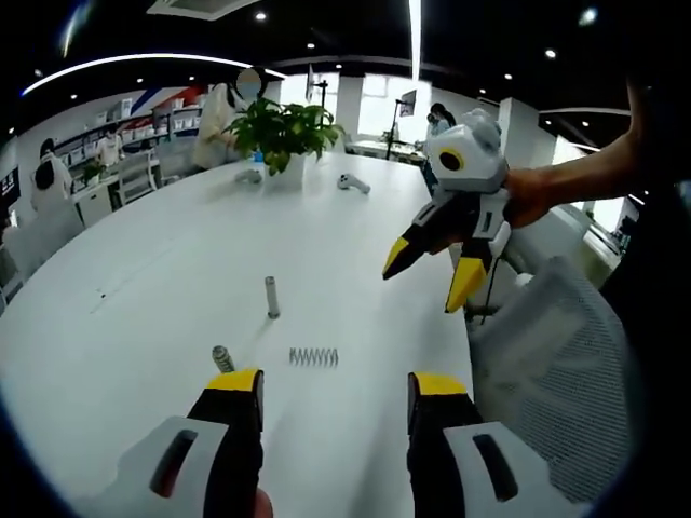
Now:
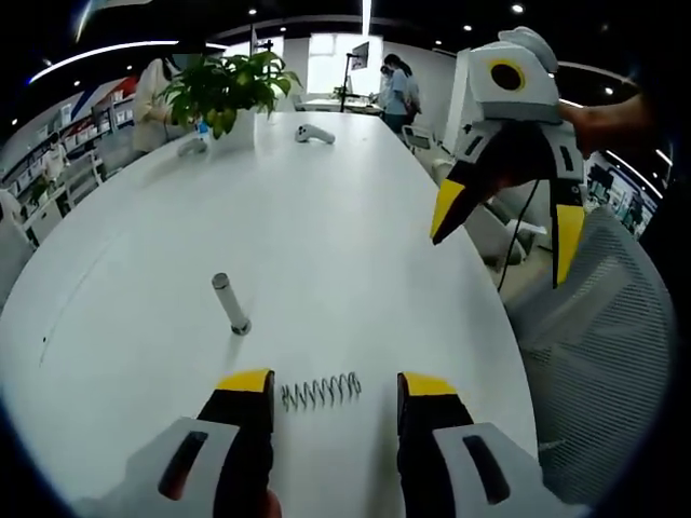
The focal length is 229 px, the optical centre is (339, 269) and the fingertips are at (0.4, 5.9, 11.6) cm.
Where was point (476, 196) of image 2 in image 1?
[422, 250]
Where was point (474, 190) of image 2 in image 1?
[419, 245]
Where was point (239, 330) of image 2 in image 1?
[272, 316]
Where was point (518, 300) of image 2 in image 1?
[480, 331]
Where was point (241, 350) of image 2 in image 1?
[269, 330]
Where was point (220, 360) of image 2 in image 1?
[251, 336]
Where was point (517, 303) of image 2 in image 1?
[479, 333]
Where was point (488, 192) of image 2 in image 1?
[437, 247]
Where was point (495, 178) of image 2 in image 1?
[444, 236]
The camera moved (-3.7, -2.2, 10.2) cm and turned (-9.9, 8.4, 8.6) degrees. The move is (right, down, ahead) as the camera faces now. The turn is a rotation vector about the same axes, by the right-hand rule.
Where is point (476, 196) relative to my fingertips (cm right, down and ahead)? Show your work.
Match in image 1: (422, 250)
Lens distortion: too large to triangulate
Estimated depth ≈ 13.9 cm
Right of the camera ≈ 10.0 cm
Down from the camera ≈ -5.3 cm
Offset = (right, down, depth) - fingertips = (10.0, -5.3, 13.9) - (0.4, 5.9, 11.6) = (9.6, -11.2, 2.3) cm
Between the fingers? no
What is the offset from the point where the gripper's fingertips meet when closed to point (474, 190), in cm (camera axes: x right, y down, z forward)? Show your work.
Match in image 1: (419, 245)
Lens distortion: too large to triangulate
Estimated depth ≈ 13.5 cm
Right of the camera ≈ 9.6 cm
Down from the camera ≈ -5.6 cm
Offset = (right, down, depth) - fingertips = (9.6, -5.6, 13.5) - (0.4, 5.9, 11.6) = (9.2, -11.5, 1.9) cm
Between the fingers? no
